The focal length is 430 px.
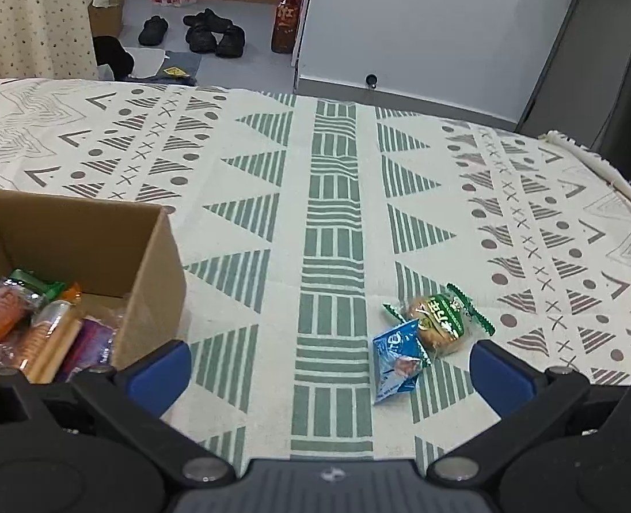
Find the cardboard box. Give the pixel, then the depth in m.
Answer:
(151, 260), 0.215 m

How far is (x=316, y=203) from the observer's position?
423 millimetres

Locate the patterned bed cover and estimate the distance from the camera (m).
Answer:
(335, 178), 0.452 m

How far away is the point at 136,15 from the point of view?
6.120ft

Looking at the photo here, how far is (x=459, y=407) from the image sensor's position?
0.288 metres

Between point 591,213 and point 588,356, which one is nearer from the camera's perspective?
point 588,356

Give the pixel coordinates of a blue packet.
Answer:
[396, 361]

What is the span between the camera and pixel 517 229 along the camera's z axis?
440 millimetres

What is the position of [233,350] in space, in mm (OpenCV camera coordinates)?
(-58, 66, 294)

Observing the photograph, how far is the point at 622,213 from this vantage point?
461 millimetres

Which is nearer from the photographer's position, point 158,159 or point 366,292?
point 366,292

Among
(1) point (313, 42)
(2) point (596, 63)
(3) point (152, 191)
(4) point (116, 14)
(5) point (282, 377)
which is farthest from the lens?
(4) point (116, 14)

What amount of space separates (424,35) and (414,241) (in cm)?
124.2

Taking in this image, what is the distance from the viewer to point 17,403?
0.073 metres

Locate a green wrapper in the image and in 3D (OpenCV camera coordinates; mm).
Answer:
(440,320), at (95, 50, 317)

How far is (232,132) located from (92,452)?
47.0cm

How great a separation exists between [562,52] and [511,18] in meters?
0.232

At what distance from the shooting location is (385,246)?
0.391 meters

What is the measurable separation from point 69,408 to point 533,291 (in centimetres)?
40.0

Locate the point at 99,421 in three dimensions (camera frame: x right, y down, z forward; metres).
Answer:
(-0.044, 0.034, 0.075)

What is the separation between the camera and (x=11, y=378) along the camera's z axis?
0.251 feet
